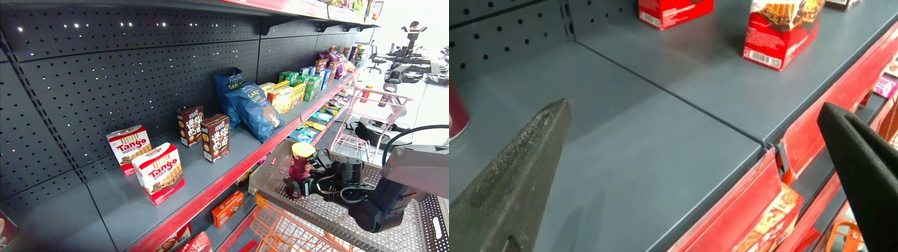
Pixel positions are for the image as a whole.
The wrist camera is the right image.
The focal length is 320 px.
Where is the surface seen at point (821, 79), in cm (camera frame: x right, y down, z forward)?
(15.5, -4.8, 33.9)

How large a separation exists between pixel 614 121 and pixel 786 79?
184 mm

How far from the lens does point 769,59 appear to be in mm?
352

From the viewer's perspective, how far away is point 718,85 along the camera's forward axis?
326 mm

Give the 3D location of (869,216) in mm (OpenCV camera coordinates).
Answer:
(57, 26, 93)

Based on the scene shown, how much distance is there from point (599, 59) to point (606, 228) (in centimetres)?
20.2

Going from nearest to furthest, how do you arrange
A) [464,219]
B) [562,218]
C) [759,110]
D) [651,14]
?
[464,219] → [562,218] → [759,110] → [651,14]

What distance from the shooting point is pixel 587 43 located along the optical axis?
0.377 metres

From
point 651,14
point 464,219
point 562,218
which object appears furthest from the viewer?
point 651,14

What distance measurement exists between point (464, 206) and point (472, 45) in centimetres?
30.2

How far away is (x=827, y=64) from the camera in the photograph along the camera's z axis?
0.362 m

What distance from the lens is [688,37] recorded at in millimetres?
398

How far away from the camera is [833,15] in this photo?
0.462m

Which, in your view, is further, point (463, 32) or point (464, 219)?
point (463, 32)

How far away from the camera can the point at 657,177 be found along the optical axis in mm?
239

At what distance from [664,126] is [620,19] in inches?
8.59

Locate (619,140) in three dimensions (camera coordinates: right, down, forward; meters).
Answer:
(-0.044, 0.012, 0.264)

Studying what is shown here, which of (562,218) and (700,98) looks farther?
(700,98)

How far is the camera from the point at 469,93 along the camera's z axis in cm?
31.1

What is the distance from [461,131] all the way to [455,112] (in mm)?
16

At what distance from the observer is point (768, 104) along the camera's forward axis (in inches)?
12.05

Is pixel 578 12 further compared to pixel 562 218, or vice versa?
pixel 578 12

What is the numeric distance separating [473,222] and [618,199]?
0.156 metres
